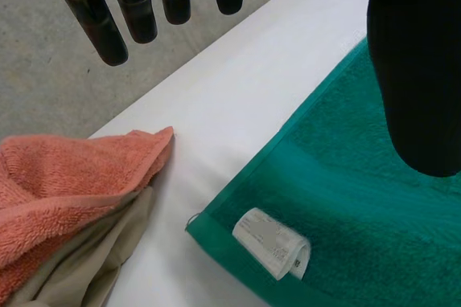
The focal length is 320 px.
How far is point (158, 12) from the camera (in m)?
0.64
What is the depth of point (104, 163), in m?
0.26
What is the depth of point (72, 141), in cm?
27.2
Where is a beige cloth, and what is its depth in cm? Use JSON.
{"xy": [76, 284], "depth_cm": 21.8}
